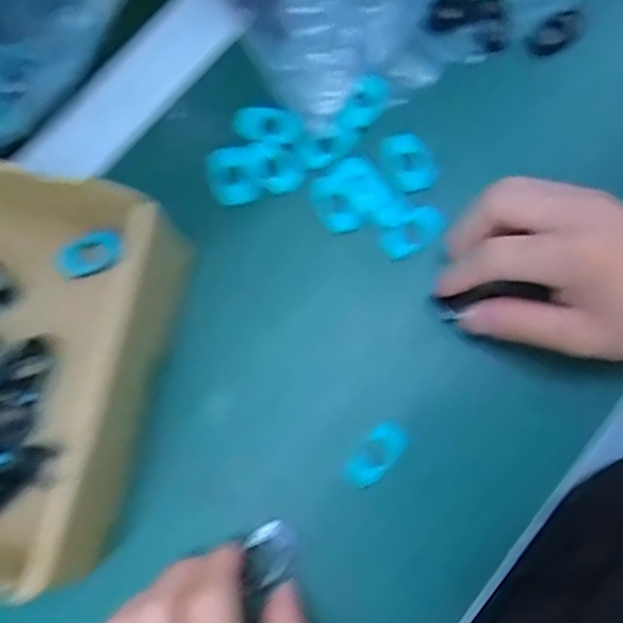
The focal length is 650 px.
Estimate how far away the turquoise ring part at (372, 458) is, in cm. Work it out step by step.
Edges: (399, 426), (352, 485)
True span: about 3.7 cm
Span in pixels = sqrt((399 - 352)^2 + (485 - 426)^2) = 75 px
Distance from the camera = focal length * true span / span in pixels = 650 * 3.7 / 75 = 32.1 cm
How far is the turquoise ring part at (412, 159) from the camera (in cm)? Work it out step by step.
Edges: (390, 136), (427, 189)
True span: about 3.6 cm
Span in pixels = sqrt((427 - 390)^2 + (189 - 136)^2) = 65 px
Distance from the camera = focal length * true span / span in pixels = 650 * 3.6 / 65 = 36.0 cm
